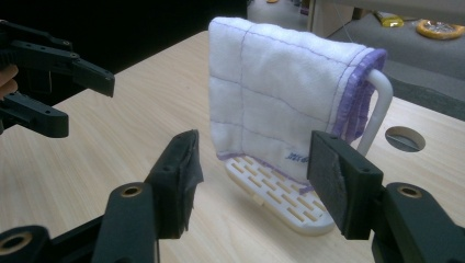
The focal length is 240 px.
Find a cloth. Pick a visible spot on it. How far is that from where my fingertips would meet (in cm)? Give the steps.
Where the fingertips would meet: at (250, 145), depth ≈ 11.2 cm
Cloth: at (291, 90), depth ≈ 16.8 cm
Ahead = object depth - fingertip depth = 16.8 - 11.2 = 5.6 cm
Right of the fingertips ≈ 3.3 cm
Down from the fingertips ≈ -3.5 cm
Straight-line distance = sqrt(ahead^2 + right^2 + down^2) = sqrt(5.6^2 + 3.3^2 + (-3.5)^2) = 7.4 cm
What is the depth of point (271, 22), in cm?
208.7
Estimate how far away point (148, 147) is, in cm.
38.2
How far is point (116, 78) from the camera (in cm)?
53.8
